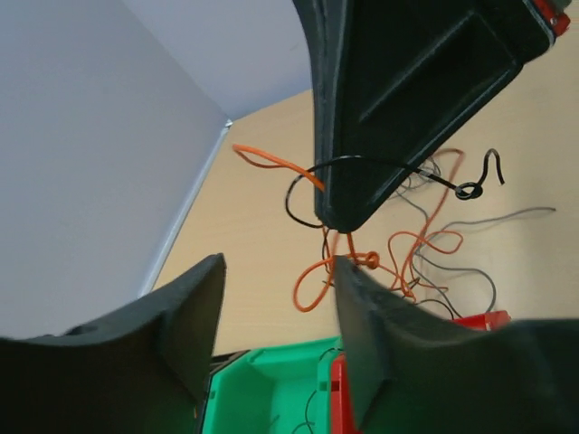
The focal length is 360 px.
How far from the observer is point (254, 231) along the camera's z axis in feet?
1.777

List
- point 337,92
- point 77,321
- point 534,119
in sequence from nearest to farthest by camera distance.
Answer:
point 337,92 → point 534,119 → point 77,321

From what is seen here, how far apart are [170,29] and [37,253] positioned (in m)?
0.487

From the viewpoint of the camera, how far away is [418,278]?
0.344 meters

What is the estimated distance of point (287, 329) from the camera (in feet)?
1.315

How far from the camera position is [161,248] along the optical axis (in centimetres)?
67.7

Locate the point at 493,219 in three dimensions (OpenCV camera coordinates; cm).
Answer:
(19.0, -0.3, 33.2)

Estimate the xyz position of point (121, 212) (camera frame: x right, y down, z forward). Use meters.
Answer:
(-0.303, -0.018, 0.627)

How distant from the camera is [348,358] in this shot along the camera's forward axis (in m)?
0.101

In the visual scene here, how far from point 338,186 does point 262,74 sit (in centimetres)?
69.2

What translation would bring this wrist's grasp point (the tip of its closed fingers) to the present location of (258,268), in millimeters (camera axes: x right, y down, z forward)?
(-41, 48, 338)

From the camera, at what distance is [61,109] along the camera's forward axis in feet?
1.859

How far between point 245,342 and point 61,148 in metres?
0.429

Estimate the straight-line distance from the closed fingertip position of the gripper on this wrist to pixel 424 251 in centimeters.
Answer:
24.9

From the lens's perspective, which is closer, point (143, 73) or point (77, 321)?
point (77, 321)

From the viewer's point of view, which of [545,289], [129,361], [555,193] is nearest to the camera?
[129,361]

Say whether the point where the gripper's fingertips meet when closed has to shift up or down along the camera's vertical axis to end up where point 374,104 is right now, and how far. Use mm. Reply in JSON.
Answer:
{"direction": "up", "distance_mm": 54}

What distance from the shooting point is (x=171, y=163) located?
72.2 cm

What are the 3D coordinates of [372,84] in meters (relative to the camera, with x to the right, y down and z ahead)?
(0.026, -0.044, 0.113)

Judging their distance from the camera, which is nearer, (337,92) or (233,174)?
(337,92)

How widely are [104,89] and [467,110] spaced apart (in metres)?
0.676

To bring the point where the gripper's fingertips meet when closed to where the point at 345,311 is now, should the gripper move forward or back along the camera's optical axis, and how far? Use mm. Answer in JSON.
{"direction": "back", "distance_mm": 42}

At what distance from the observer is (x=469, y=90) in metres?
0.115

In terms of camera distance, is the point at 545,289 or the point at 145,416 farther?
the point at 545,289

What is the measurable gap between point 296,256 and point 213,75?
0.510 meters

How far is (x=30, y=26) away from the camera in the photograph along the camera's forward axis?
1.783ft

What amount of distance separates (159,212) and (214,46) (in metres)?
0.350
